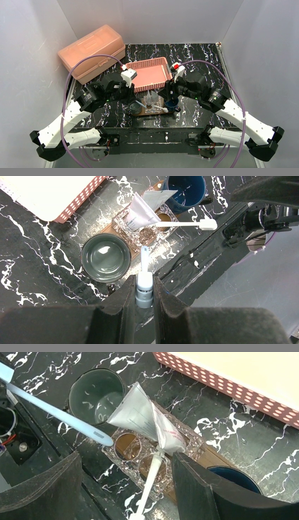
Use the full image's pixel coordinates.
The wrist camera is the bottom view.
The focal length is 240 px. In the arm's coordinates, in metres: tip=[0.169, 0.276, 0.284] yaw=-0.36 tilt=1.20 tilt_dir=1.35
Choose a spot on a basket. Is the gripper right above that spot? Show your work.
Basket: pixel (227, 388)
Spot straight below the gripper: (165, 478)
Error right in the image ≈ 0.092 m
Error up in the image ≈ 0.135 m
Image right, in the arm's axes = (cos(yaw), sin(yaw)) = (cos(-0.36), sin(-0.36)) = (0.936, -0.352)
Image up, in the arm's axes = (-sin(yaw), cos(yaw)) = (0.352, 0.936)
Move = error right · image right + error up · image up = 0.092 · (0.936, -0.352) + 0.135 · (0.352, 0.936) = (0.134, 0.094) m
New position = tip + move = (0.169, 0.276) + (0.134, 0.094) = (0.303, 0.370) m
Distance to move = √(0.134² + 0.094²) = 0.164 m
Lined up (within 0.02 m)? 0.164 ≥ 0.02, so no
